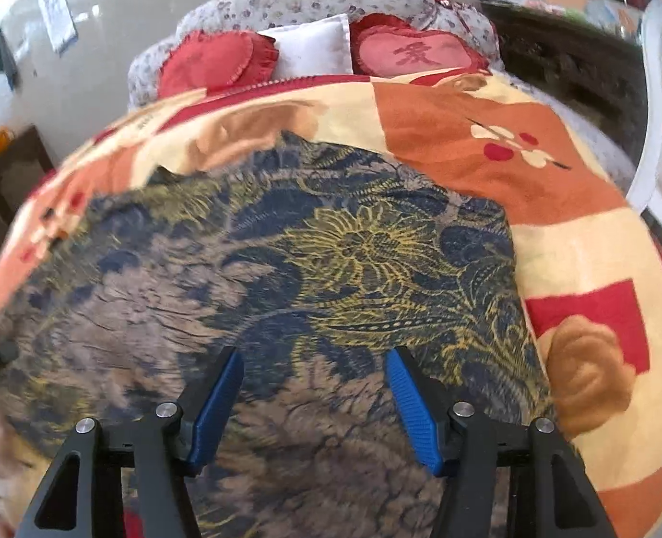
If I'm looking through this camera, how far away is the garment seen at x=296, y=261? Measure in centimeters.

around 19.2 cm

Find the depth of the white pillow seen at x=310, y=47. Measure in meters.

around 0.646 m

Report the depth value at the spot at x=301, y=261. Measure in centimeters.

around 19.1 cm

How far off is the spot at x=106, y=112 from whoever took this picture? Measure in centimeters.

around 102.5 cm

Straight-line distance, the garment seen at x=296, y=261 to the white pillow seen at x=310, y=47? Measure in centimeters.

around 75.7 cm

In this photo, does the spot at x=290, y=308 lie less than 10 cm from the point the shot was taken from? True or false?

false

